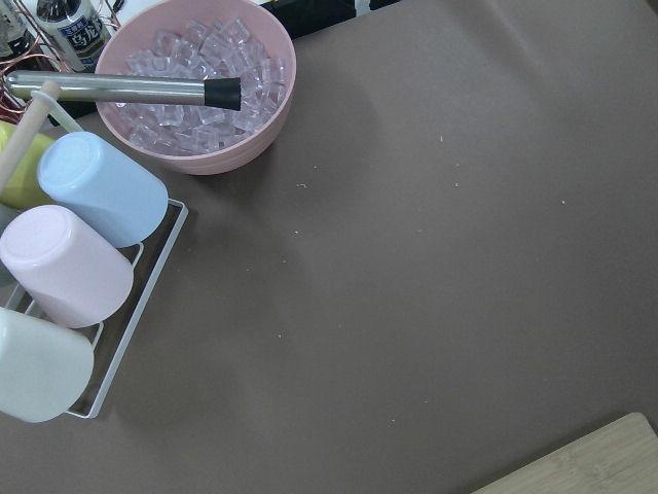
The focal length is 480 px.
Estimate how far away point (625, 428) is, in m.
0.417
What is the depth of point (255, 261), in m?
0.496
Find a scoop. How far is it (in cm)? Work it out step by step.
Pixel: (220, 93)
Edges: (122, 101), (123, 76)
Size in pixels = sqrt((123 - 122)^2 + (101 - 76)^2) = 25 px
Actual size: about 2.3 cm
Distance = focal length * actual size / size in pixels = 480 * 2.3 / 25 = 44.2 cm
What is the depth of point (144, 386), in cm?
45.7
